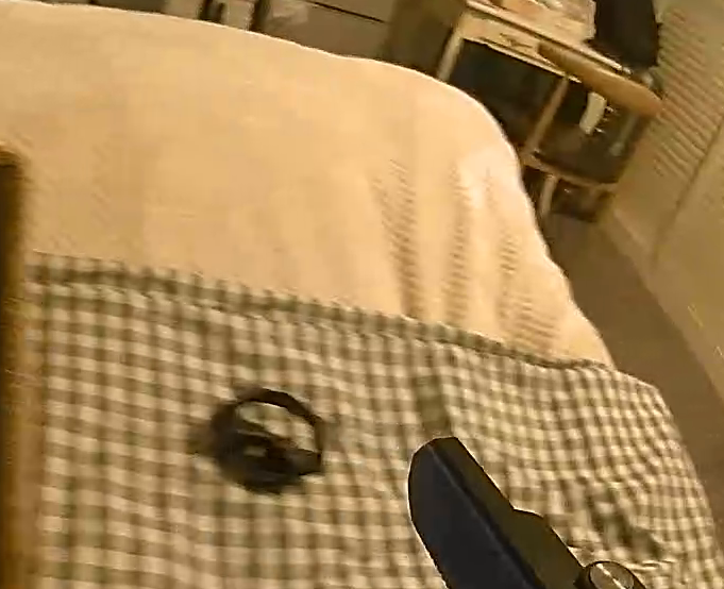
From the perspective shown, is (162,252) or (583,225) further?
(583,225)

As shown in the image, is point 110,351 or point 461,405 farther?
point 461,405

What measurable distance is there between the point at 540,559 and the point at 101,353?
0.371 m

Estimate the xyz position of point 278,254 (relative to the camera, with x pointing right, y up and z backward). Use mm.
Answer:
(-68, 32, -530)

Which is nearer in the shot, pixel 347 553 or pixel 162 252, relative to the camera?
pixel 347 553

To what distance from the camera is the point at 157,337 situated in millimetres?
432

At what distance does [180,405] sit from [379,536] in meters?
0.156

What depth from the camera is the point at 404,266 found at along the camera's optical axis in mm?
602

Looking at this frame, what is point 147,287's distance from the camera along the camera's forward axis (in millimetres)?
449

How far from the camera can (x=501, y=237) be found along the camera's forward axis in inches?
27.39

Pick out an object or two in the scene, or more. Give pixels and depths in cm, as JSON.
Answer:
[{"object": "box", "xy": [9, 381], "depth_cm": 20.3}]

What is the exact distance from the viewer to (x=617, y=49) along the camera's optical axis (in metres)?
2.355

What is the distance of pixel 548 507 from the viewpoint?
467 millimetres

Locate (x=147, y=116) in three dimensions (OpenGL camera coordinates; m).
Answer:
(-0.181, 0.155, -0.528)

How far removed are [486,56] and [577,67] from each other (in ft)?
1.694

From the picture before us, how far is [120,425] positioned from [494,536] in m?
0.330

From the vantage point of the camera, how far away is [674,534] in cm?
47.8

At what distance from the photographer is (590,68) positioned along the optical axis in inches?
66.34
